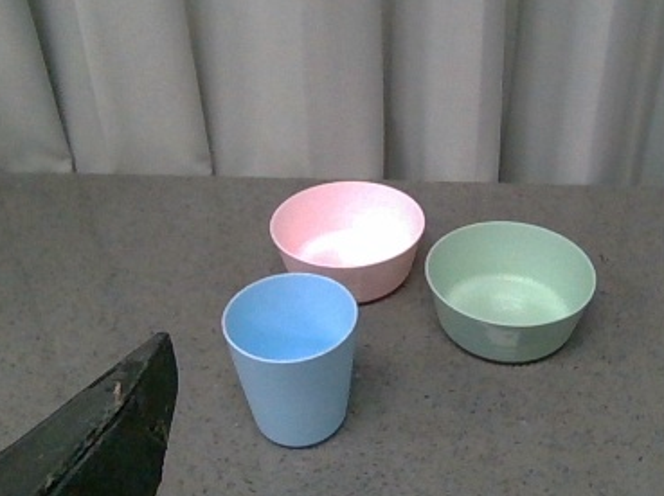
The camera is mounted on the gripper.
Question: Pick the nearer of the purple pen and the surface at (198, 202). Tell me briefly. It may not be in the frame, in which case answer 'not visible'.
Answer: not visible

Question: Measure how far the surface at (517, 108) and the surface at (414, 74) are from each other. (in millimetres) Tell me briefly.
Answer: The distance is about 111 mm.

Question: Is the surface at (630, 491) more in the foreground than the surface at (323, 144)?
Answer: Yes.

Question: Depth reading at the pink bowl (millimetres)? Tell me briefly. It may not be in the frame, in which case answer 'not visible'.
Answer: 609 mm from the camera.

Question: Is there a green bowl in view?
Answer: Yes.

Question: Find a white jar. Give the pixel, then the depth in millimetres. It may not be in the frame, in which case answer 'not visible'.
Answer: not visible

